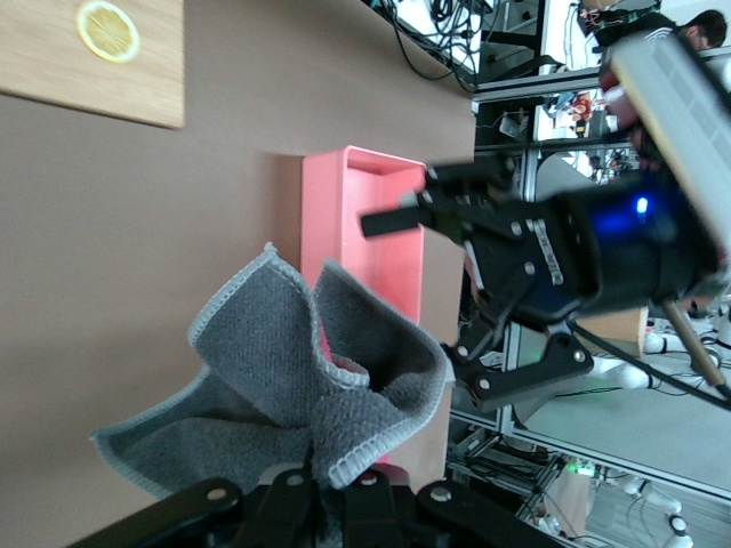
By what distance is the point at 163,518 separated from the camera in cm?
10.0

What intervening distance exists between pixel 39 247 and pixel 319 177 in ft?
1.244

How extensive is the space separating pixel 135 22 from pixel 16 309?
1.093 ft

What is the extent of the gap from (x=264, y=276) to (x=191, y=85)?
1.665ft

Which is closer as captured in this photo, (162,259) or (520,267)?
(520,267)

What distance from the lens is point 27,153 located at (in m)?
0.431

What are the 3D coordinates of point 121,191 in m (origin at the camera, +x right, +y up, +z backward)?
(-0.285, 0.101, -0.507)

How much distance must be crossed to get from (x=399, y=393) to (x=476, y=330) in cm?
9.2

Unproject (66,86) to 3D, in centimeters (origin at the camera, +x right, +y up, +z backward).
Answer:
(-30.5, 19.5, -44.3)

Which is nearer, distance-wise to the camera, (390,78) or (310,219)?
(310,219)

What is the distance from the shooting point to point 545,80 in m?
1.186

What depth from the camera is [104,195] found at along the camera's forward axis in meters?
0.493

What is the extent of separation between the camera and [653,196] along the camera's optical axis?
0.750 feet

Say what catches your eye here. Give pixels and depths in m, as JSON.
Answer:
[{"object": "grey folds", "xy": [286, 387], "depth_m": 0.157}]

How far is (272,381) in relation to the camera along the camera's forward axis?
15.8 cm

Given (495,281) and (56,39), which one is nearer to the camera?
(495,281)

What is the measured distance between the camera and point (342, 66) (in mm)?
767

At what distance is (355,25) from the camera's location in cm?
78.1
